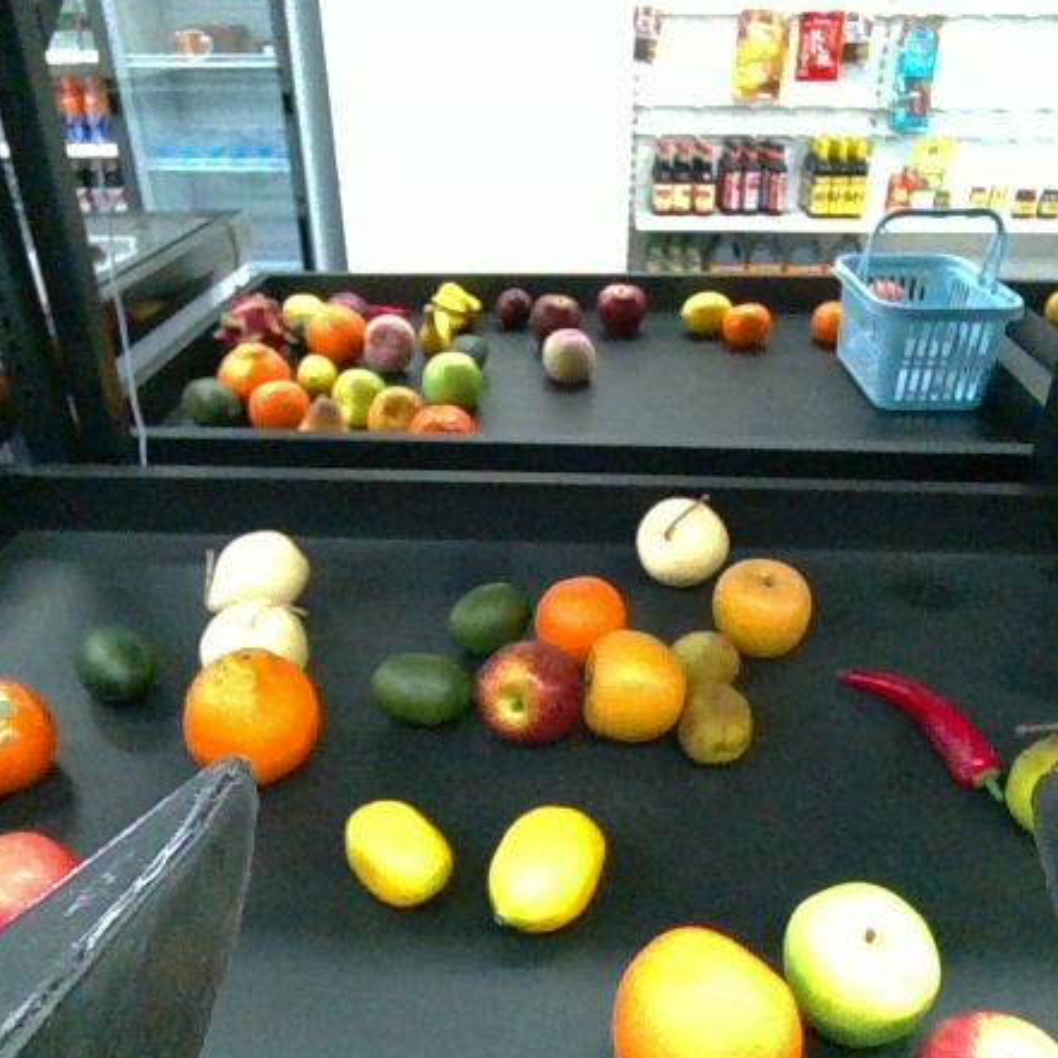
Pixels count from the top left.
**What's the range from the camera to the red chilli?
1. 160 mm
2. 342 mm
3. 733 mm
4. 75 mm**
3

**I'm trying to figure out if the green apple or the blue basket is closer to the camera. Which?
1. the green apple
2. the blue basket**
1

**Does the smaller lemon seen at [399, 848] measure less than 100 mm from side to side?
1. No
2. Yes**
2

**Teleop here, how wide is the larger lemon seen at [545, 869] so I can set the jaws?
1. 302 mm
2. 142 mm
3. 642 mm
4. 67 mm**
4

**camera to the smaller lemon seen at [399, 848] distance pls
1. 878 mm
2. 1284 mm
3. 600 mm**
3

